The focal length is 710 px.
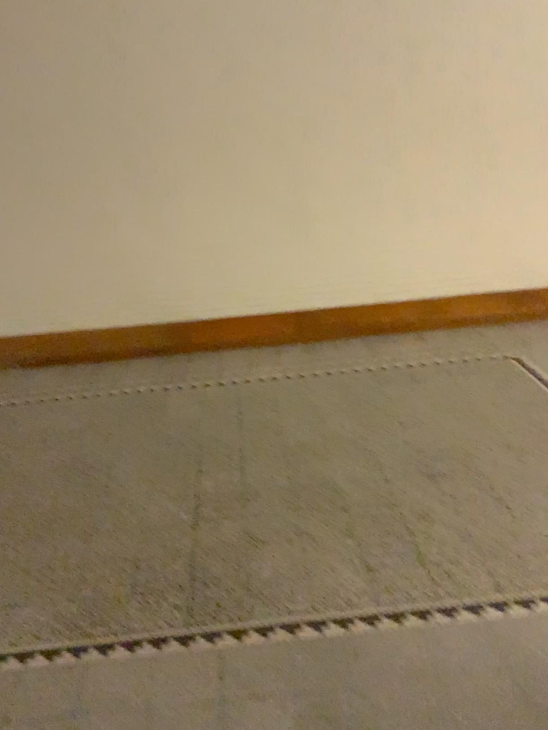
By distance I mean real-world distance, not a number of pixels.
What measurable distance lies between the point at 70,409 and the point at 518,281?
297 cm

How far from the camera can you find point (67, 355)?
4.72m

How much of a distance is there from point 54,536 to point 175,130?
257cm

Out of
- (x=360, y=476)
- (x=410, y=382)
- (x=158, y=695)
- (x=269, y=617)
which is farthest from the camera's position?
(x=410, y=382)

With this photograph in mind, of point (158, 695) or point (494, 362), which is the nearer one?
point (158, 695)

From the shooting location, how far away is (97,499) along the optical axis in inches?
121

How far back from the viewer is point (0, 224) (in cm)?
441

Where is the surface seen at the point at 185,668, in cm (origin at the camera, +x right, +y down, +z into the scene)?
(-26, 89, 211)

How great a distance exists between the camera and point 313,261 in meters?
4.62

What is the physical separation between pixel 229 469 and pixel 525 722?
67.6 inches

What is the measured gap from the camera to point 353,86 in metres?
4.26

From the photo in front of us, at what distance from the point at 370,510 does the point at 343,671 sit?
34.7 inches

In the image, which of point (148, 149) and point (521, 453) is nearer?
point (521, 453)

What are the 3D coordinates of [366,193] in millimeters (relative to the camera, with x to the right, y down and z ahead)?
(583, -1074, 4480)

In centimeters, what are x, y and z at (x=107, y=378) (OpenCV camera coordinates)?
(-105, 9, 451)

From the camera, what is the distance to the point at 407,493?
2.95 metres

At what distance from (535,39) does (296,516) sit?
322cm

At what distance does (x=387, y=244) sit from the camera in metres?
4.61

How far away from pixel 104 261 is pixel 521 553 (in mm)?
3101

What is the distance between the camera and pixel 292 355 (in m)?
4.65

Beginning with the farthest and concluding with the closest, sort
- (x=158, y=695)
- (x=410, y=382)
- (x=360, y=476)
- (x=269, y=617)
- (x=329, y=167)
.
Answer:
(x=329, y=167)
(x=410, y=382)
(x=360, y=476)
(x=269, y=617)
(x=158, y=695)

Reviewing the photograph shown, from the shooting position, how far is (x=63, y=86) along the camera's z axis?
416cm

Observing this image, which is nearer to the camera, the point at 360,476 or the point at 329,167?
the point at 360,476
